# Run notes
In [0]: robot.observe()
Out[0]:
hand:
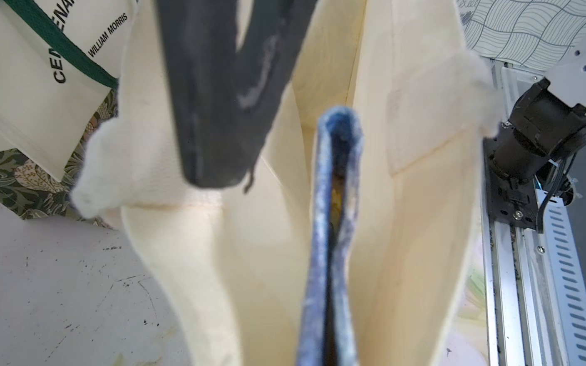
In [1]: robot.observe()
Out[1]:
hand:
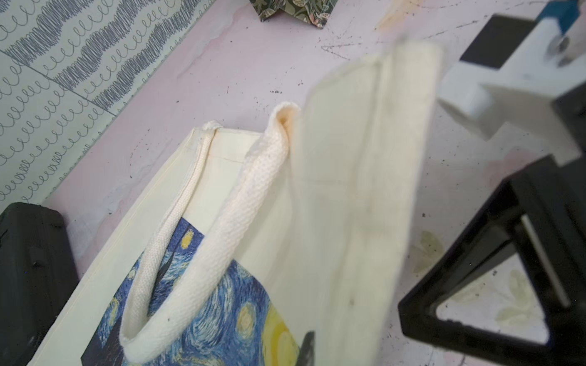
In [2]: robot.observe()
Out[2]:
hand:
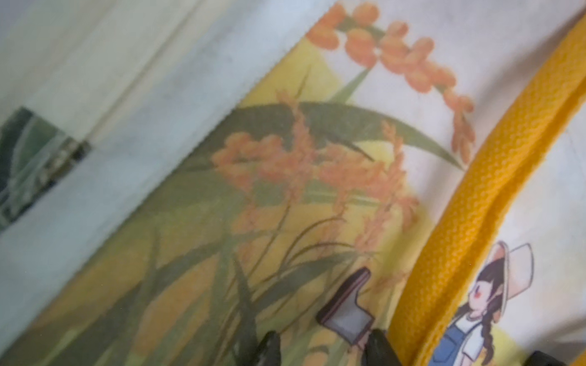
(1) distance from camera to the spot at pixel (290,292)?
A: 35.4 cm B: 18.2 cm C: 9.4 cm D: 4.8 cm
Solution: C
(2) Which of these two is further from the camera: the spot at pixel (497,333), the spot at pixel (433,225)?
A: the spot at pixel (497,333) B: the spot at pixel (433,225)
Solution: A
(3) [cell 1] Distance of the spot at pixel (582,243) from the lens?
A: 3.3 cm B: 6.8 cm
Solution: B
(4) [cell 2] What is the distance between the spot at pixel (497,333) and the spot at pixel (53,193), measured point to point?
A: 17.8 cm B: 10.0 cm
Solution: A
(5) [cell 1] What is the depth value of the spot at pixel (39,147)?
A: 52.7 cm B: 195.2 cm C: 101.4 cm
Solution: A
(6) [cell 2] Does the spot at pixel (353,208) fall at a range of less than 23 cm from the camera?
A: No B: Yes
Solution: B
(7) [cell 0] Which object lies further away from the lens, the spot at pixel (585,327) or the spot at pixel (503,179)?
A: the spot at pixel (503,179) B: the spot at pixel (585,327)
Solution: A
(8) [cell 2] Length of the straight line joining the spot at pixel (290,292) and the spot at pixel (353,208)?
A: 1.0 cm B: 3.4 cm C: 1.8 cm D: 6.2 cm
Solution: B
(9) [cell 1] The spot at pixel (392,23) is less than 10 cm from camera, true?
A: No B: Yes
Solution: A
